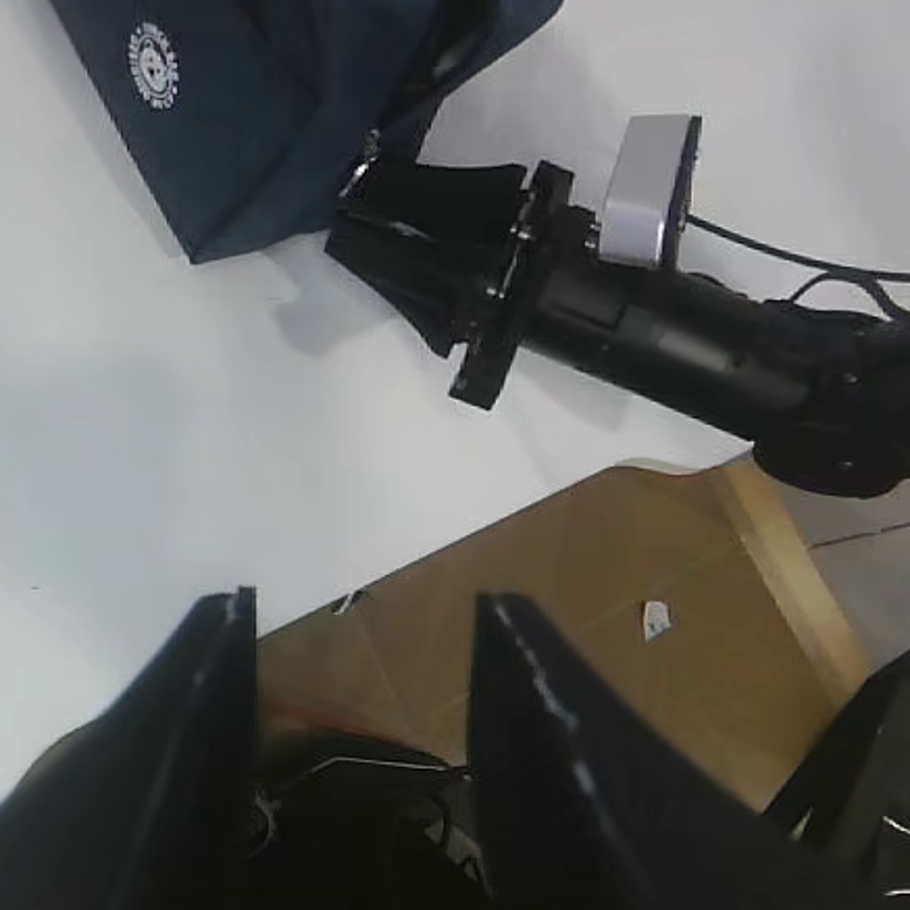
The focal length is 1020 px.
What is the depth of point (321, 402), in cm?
49.3
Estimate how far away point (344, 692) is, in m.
1.272
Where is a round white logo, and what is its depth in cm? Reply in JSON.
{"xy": [155, 63], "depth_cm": 41.4}
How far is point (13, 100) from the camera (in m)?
0.479
